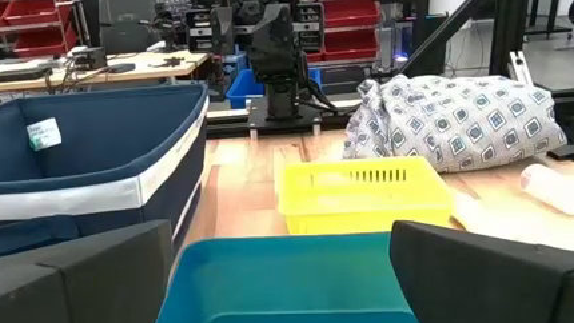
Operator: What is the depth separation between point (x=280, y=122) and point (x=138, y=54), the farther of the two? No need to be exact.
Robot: 1559 mm.
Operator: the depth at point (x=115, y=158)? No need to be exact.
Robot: 552 mm.
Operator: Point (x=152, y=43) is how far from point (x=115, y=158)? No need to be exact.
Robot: 2212 mm.
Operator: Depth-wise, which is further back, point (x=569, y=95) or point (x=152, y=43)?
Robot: Point (x=152, y=43).
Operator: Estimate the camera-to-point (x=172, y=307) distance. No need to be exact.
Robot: 280 mm.
